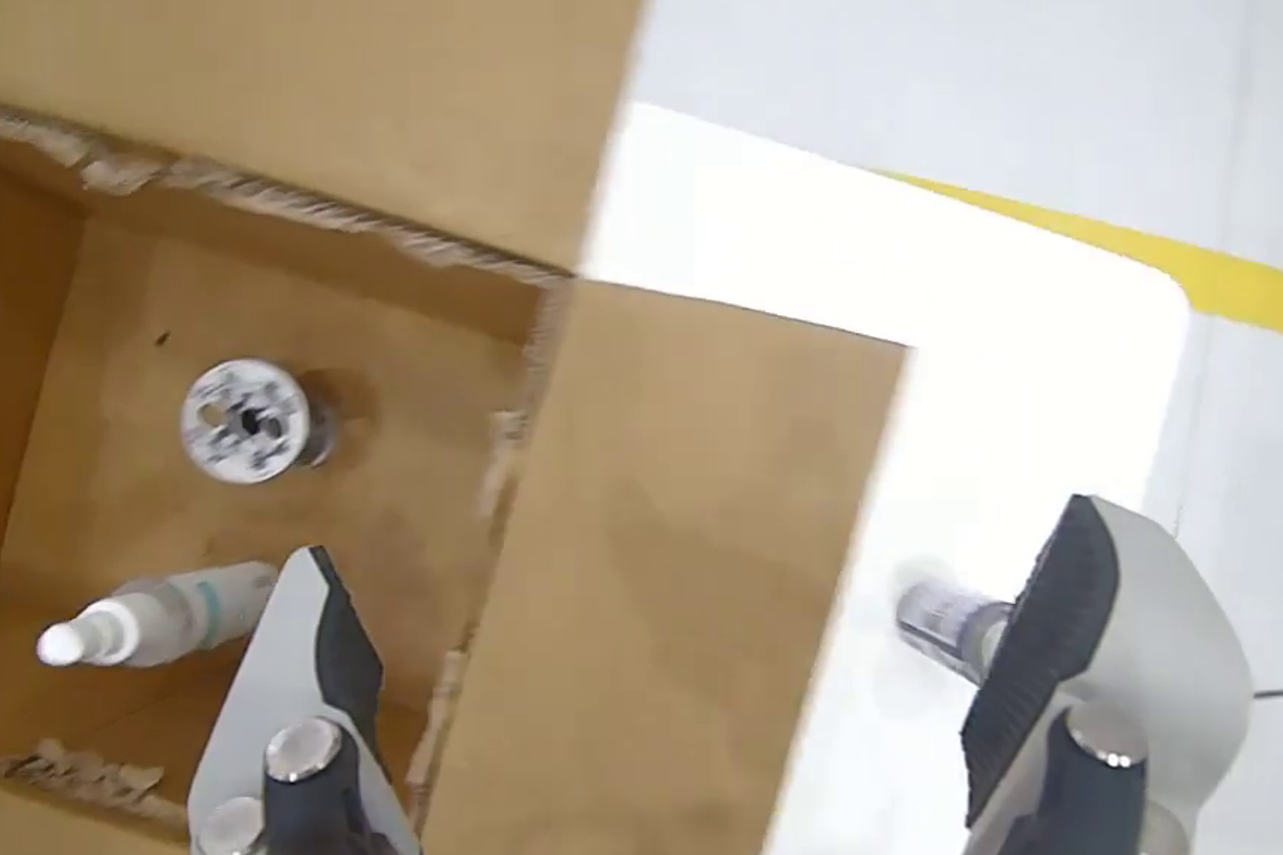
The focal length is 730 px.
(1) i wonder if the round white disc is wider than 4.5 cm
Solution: Yes.
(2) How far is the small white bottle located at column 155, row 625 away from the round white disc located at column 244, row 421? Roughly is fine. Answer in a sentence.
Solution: That's roughly 10 cm.
